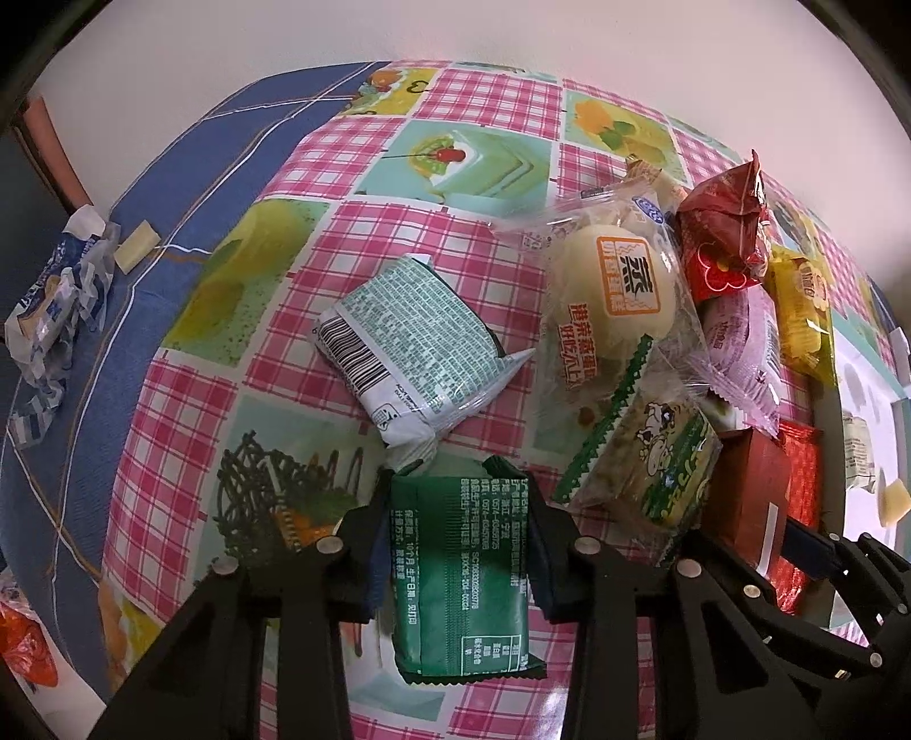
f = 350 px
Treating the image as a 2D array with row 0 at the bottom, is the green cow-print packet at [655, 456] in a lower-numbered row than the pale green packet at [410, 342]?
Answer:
yes
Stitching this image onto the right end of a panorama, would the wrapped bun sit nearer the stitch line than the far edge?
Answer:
no
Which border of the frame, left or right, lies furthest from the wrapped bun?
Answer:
left
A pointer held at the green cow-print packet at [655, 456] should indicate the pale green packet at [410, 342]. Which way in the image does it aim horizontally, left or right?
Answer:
left
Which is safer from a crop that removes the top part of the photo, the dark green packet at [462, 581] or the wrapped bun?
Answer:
the dark green packet
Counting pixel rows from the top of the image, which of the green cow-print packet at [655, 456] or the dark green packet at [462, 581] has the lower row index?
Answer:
the green cow-print packet
